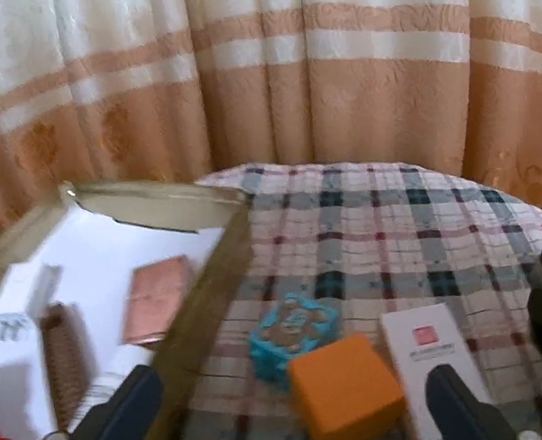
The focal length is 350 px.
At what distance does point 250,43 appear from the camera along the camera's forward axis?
0.368 meters

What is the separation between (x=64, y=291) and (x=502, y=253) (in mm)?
345

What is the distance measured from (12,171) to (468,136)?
0.713m

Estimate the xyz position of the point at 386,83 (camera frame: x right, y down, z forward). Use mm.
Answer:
(129, -162, 362)

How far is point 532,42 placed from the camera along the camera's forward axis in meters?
0.344

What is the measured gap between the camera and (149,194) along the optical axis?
0.281 m

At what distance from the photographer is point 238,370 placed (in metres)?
0.180

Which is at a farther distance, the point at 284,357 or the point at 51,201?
the point at 51,201

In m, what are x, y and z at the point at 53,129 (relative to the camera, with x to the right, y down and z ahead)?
(-0.371, -0.169, 0.495)

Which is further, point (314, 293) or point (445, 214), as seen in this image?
point (445, 214)

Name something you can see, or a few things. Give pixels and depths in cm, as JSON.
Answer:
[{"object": "copper-coloured card", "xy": [159, 299], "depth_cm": 19.6}, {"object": "tray", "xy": [212, 277], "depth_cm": 19.0}, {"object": "teal patterned box", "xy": [294, 333], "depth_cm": 16.1}, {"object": "white carton", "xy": [432, 356], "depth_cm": 14.2}, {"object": "plaid worktop", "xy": [359, 249], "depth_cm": 25.6}, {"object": "brown comb", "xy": [63, 367], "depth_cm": 16.1}]

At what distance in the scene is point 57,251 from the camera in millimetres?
266

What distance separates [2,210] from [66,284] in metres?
0.497

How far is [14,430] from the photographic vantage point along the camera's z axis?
0.132 meters

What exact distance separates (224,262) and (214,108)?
11.26 inches

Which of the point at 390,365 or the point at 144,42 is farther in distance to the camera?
the point at 144,42

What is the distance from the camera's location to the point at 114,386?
12.8cm

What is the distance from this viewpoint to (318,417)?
115mm
